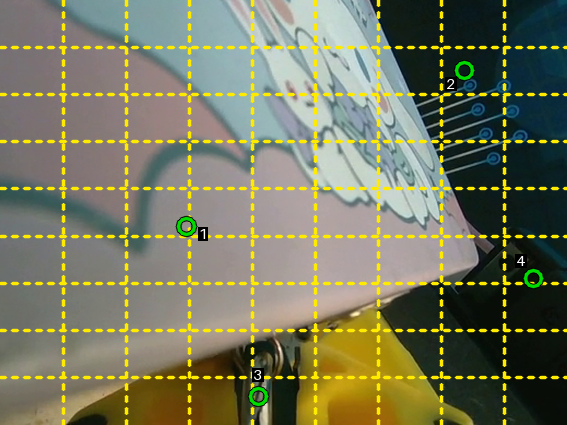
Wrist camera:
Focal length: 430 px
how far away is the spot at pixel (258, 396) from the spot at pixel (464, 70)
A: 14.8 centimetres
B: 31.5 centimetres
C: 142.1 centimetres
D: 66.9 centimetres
D: 66.9 centimetres
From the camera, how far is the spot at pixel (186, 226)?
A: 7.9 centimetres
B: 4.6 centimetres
B: 4.6 centimetres
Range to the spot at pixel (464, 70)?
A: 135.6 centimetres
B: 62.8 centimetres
B: 62.8 centimetres
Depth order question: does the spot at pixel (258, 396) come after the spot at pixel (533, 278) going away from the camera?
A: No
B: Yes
A: No
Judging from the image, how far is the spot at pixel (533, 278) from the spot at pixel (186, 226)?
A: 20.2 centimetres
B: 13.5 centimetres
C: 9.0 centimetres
B: 13.5 centimetres
